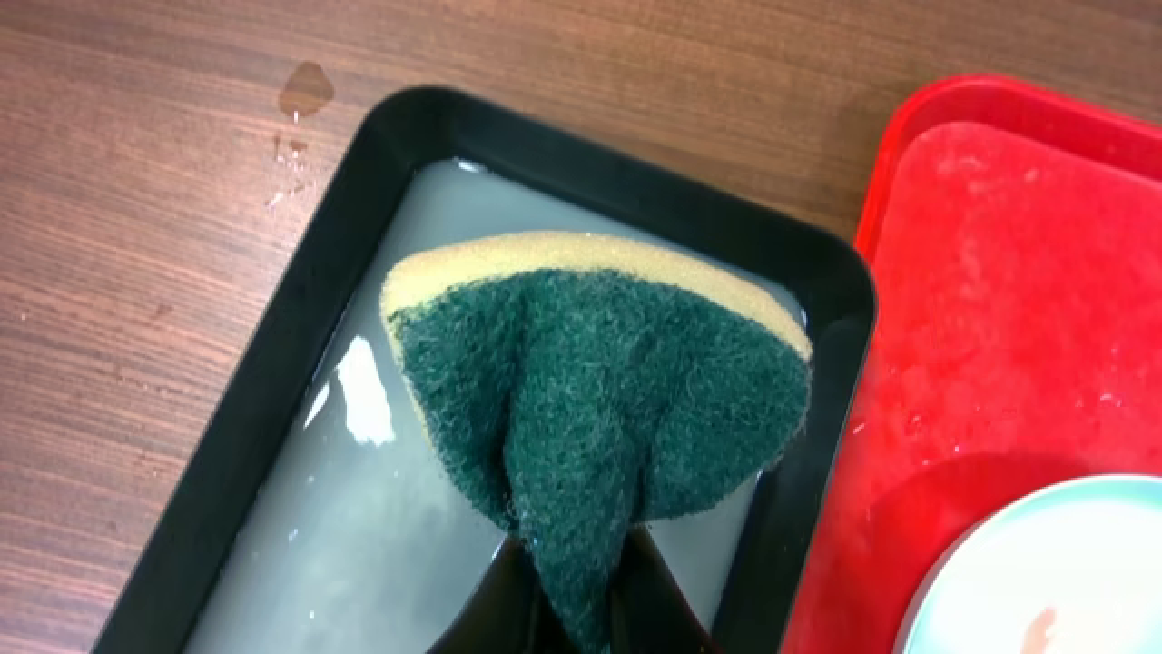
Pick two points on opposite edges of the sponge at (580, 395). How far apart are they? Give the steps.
True size ~ 4.3 cm
Endpoints: (459, 487), (736, 279)
Size in pixels = sqrt((736 - 459)**2 + (487 - 279)**2) = 346 px
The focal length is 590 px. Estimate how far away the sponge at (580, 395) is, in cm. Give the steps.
Depth = focal length * true size / size in pixels = 590 * 4.3 / 346 = 7.3 cm
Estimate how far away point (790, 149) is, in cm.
25.4
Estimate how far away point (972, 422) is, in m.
0.230
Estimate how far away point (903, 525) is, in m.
0.221
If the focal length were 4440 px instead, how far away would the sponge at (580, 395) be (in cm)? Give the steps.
Depth = focal length * true size / size in pixels = 4440 * 4.3 / 346 = 55.2 cm
